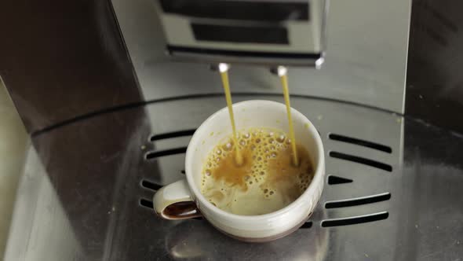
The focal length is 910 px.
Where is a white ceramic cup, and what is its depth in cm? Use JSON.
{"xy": [216, 134], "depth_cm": 59.1}
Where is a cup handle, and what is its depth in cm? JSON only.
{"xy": [175, 202], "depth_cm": 56.4}
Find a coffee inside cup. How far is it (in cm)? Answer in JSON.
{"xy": [256, 173], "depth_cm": 58.9}
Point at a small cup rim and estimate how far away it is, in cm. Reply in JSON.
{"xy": [256, 216], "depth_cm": 53.4}
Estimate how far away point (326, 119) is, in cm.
61.8
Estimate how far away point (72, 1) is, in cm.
56.7
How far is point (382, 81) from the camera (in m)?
0.59
